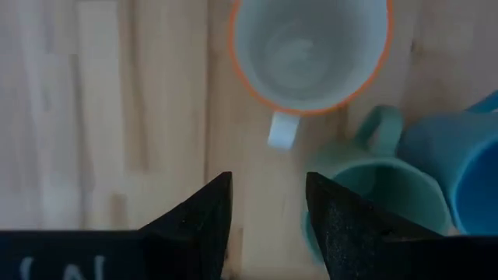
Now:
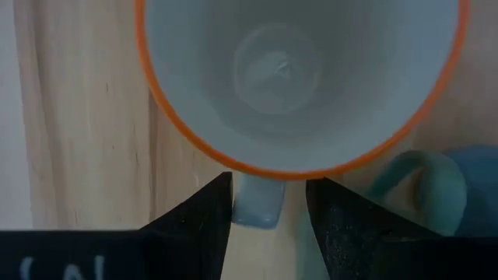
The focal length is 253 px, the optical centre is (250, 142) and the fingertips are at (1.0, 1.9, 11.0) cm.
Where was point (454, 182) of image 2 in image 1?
[394, 125]
